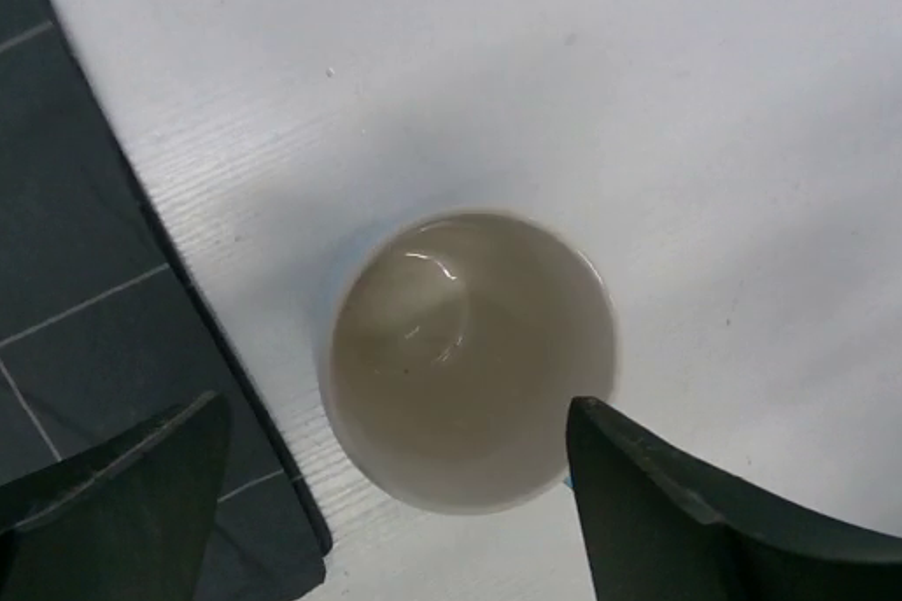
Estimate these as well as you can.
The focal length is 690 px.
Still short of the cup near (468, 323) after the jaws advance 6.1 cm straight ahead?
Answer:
Yes.
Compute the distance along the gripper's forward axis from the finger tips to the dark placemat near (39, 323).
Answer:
Roughly 7.2 cm ahead of the tips.
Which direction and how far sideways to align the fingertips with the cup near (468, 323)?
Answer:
Probably 2.2 cm right.
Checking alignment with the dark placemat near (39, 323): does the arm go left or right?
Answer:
Confirmed: left.
